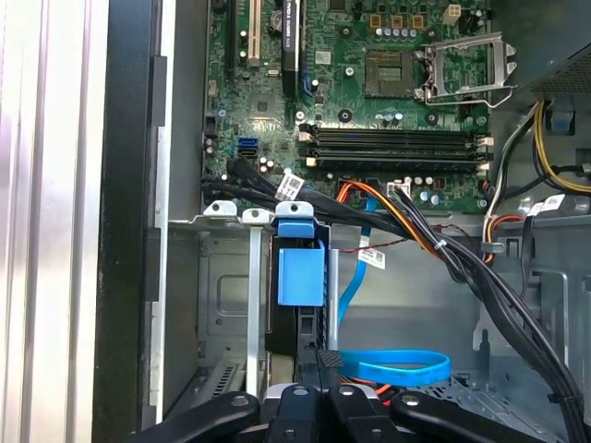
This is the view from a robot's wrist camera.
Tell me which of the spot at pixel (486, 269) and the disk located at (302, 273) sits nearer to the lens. the disk located at (302, 273)
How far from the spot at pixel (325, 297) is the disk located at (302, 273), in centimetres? 2.0 cm
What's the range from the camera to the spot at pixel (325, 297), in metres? 0.179 m
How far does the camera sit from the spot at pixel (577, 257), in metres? 0.215 m
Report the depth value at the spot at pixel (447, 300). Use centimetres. 32.8 cm
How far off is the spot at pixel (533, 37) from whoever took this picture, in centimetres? 27.0 cm
